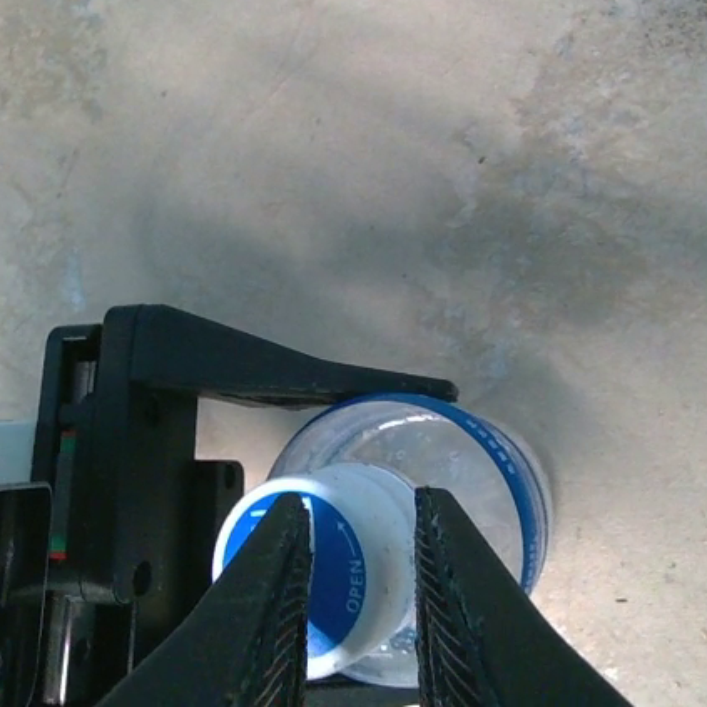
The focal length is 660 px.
claw tip to the cap @ (371, 590) distance (metres): 0.01
